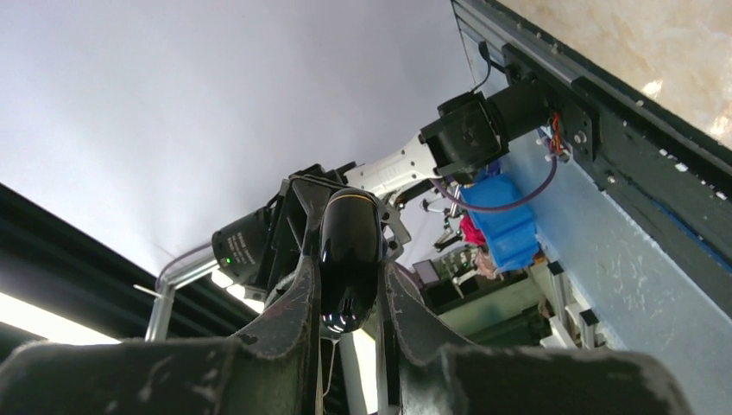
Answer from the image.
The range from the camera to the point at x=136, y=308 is 220.4 cm.
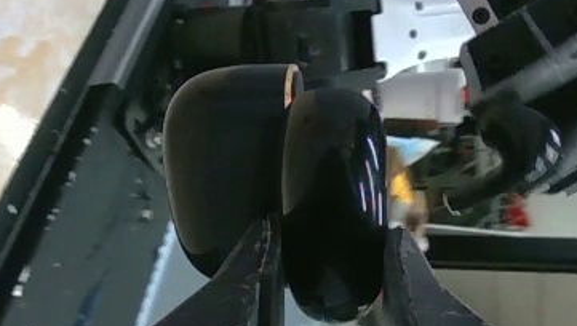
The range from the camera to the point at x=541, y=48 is 20.9 cm.
